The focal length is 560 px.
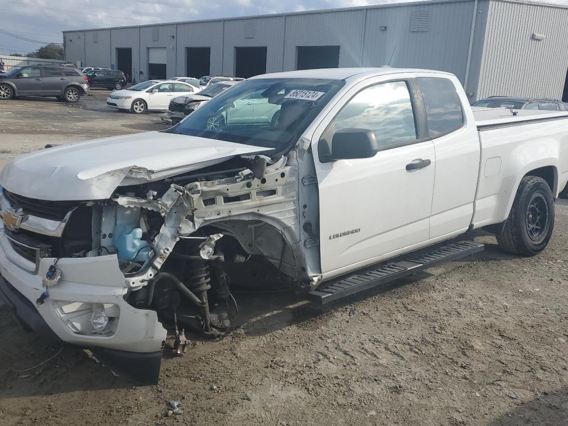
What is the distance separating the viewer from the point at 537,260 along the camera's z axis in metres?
6.07

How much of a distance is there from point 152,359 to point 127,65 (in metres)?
53.8

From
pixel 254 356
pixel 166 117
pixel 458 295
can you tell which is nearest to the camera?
pixel 254 356

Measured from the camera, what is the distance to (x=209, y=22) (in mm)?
39570

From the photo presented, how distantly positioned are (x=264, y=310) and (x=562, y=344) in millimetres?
2308

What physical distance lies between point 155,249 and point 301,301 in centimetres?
191

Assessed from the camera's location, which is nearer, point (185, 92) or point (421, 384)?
point (421, 384)

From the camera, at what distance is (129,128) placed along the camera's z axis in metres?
18.9

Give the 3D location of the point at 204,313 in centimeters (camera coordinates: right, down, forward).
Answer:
(-55, 69, 384)

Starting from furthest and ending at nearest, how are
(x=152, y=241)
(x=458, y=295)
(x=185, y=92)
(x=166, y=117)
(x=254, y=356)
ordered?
1. (x=185, y=92)
2. (x=166, y=117)
3. (x=458, y=295)
4. (x=254, y=356)
5. (x=152, y=241)

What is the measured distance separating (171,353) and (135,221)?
1.09 meters

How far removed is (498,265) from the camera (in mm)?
5865

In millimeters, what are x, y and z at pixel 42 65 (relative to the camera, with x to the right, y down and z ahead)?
(-11670, -7135, 27076)

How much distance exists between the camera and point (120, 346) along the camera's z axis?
10.5 ft

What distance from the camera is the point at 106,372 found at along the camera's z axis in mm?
3592

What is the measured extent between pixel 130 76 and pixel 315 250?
171 ft

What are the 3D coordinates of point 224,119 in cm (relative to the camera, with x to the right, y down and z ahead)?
(-49, -78, 462)

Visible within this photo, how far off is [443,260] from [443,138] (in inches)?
42.9

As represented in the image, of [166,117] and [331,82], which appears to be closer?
[331,82]

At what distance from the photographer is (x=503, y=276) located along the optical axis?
18.3 feet

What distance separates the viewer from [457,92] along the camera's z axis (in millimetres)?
5250

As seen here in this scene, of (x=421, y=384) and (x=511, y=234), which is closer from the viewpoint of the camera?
(x=421, y=384)

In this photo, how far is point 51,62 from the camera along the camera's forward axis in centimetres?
4856
